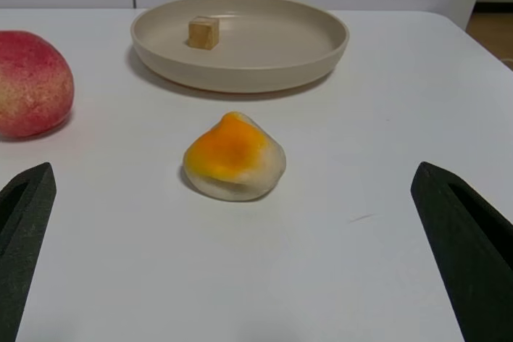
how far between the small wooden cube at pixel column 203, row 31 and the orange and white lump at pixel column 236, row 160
24.0 centimetres
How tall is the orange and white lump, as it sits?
4.3 centimetres
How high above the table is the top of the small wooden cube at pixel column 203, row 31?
3.0 centimetres
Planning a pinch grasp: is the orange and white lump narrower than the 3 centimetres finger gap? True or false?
false
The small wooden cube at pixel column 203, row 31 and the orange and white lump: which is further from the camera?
the small wooden cube
